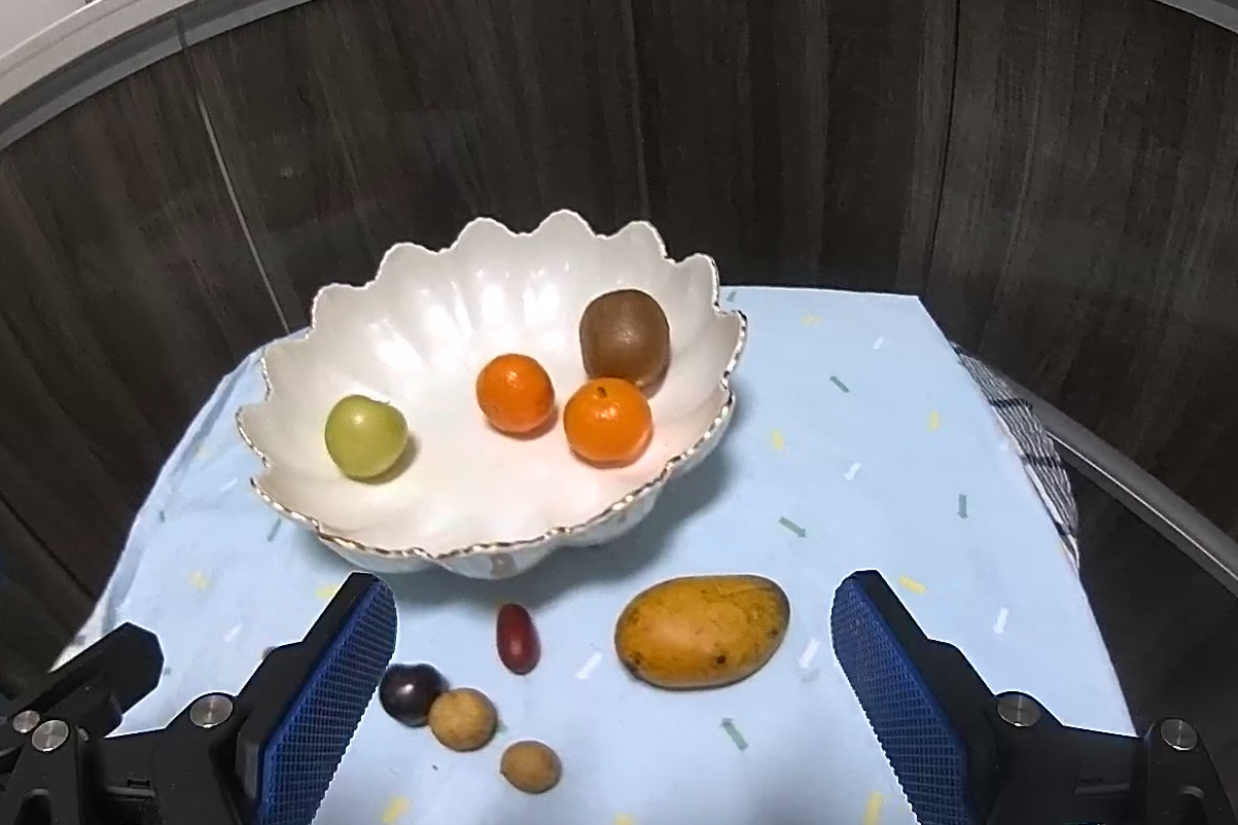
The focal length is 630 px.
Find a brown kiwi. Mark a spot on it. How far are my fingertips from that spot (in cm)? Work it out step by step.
Where the fingertips would meet: pixel (618, 578), depth ≈ 12.9 cm
Brown kiwi: pixel (625, 336), depth ≈ 35.2 cm
Ahead = object depth − fingertip depth = 35.2 − 12.9 = 22.3 cm
Right of the fingertips ≈ 0.5 cm
Down from the fingertips ≈ -7.4 cm
Distance = √(ahead² + right² + down²) = √(22.3² + 0.5² + (-7.4)²) = 23.5 cm
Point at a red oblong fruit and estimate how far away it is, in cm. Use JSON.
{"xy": [517, 635], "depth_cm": 26.4}
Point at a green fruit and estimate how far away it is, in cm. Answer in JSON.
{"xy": [364, 437], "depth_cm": 32.7}
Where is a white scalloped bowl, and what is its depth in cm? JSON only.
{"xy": [295, 406], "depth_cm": 35.1}
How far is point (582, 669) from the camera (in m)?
0.263
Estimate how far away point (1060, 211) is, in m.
0.326
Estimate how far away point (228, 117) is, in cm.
43.3
